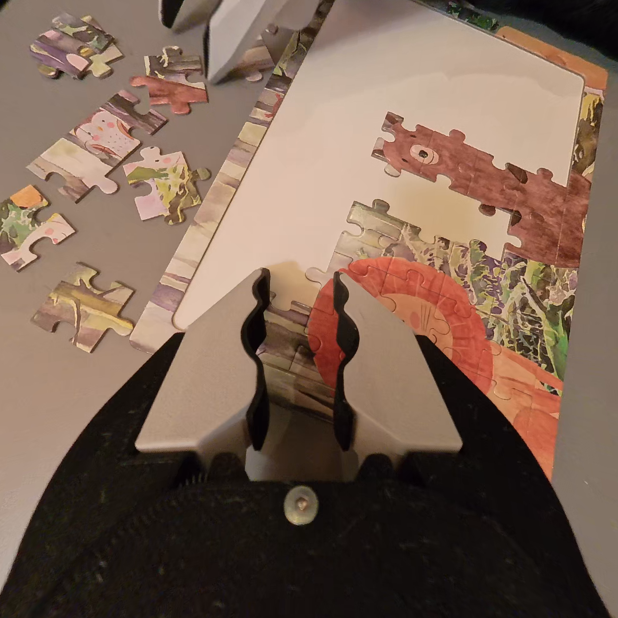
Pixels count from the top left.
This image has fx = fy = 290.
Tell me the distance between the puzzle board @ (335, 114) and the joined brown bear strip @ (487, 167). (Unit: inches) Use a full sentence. Measured point to point, the puzzle board @ (335, 114) and the joined brown bear strip @ (487, 167) are 4.0 in apart.
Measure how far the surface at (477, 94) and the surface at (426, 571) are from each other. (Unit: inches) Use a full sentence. Measured point to point, the surface at (477, 94) and the surface at (426, 571) are 10.2 in apart.
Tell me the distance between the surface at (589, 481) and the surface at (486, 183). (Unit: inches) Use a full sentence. The vector from the surface at (589, 481) to the surface at (486, 183) has a length of 6.8 in.
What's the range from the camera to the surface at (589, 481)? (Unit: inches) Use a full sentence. From the lens, the surface at (589, 481) is about 6.0 in away.
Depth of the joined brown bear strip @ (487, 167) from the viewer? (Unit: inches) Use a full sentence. The joined brown bear strip @ (487, 167) sits 7.3 in from the camera.
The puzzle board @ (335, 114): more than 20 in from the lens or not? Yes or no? No
